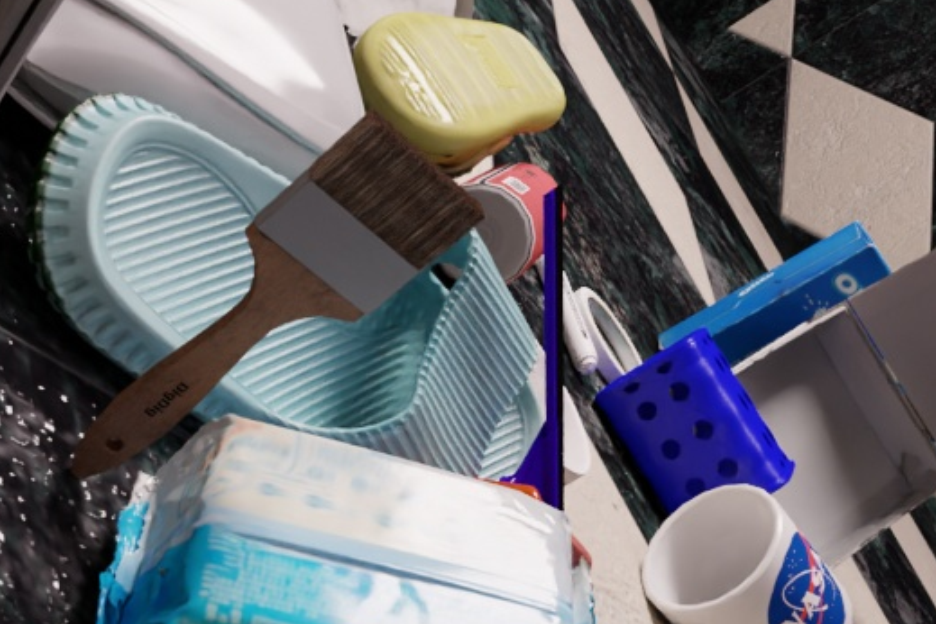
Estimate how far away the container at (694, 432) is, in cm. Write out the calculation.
Edge pixels: (676, 341), (773, 492)
Physical size across the view: about 12.0 cm
Apparent size = sqrt((773 - 676)^2 + (492 - 341)^2) = 179 px
Focal length: about 1650 px
Distance = focal length * physical size / apparent size = 1650 * 12.0 / 179 = 110.6 cm
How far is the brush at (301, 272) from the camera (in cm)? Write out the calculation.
Edge pixels: (77, 477), (429, 162)
Physical size across the view: about 13.2 cm
Apparent size = sqrt((429 - 77)^2 + (477 - 162)^2) = 472 px
Distance = focal length * physical size / apparent size = 1650 * 13.2 / 472 = 46.1 cm
